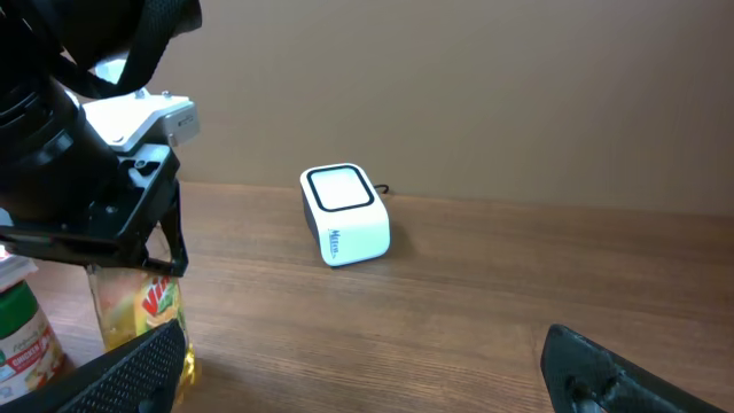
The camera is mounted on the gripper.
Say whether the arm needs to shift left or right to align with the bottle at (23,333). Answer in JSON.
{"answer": "left"}
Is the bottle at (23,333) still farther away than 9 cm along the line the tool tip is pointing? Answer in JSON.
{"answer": true}
